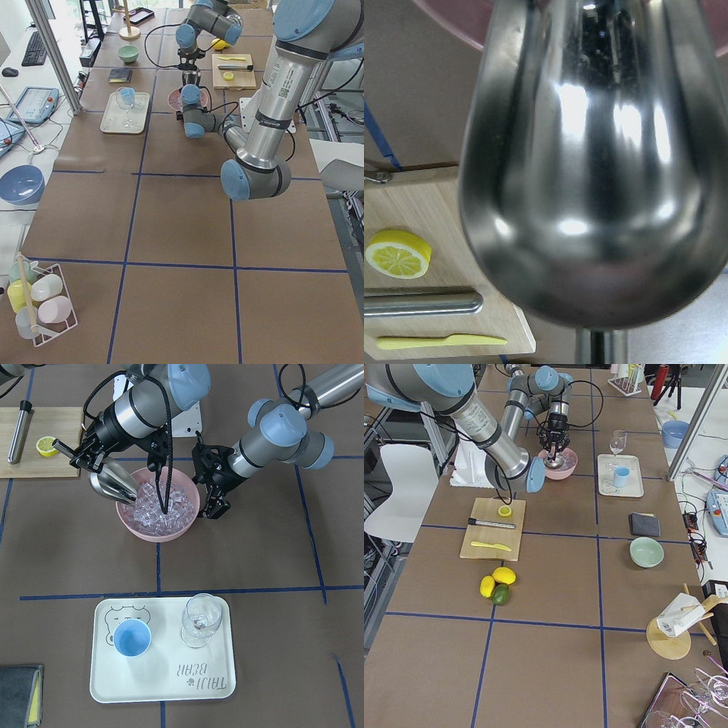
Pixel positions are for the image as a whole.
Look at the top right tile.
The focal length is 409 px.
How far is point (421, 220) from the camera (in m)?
0.38
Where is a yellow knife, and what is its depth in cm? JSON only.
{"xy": [440, 342], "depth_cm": 54.0}
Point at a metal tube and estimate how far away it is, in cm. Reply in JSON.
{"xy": [397, 304], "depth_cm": 45.2}
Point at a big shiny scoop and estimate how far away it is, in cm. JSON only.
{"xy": [601, 161], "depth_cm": 13.4}
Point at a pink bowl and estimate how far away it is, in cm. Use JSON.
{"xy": [449, 9], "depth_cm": 17.3}
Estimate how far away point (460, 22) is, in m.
0.17
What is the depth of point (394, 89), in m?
0.30
